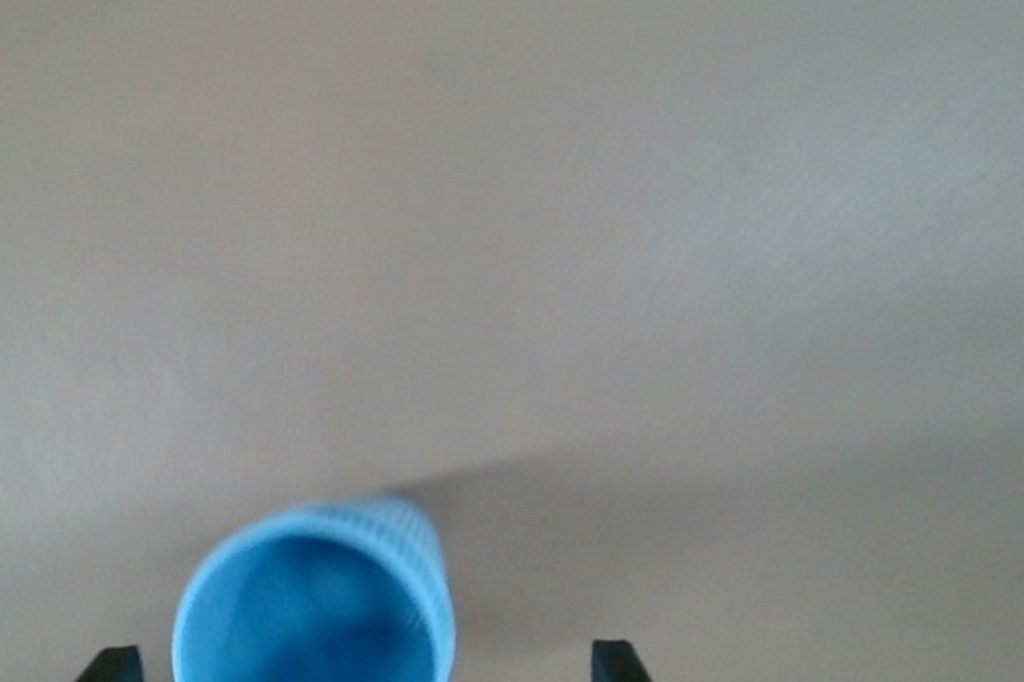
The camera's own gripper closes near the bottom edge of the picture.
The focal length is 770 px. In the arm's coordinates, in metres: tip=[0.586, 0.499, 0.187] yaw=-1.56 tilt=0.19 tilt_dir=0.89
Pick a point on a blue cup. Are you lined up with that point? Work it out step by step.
Blue cup: at (317, 623)
Spot straight below the gripper: (452, 514)
Error right in the picture: about -0.054 m
Error up in the picture: about -0.041 m
Picture right, in the arm's axes = (cos(yaw), sin(yaw)) = (cos(-1.56), sin(-1.56)) = (0.011, -1.000)
Picture up, in the arm's axes = (-sin(yaw), cos(yaw)) = (1.000, 0.011)
Move = error right * picture right + error up * picture up = -0.054 * (0.011, -1.000) + (-0.041) * (1.000, 0.011) = (-0.042, 0.054) m
Goal = tip + move = (0.586, 0.499) + (-0.042, 0.054) = (0.544, 0.553) m
Length of the move = sqrt((-0.042)^2 + 0.054^2) = 0.068 m
Lined up (within 0.02 m)? 0.068 >= 0.02, so no
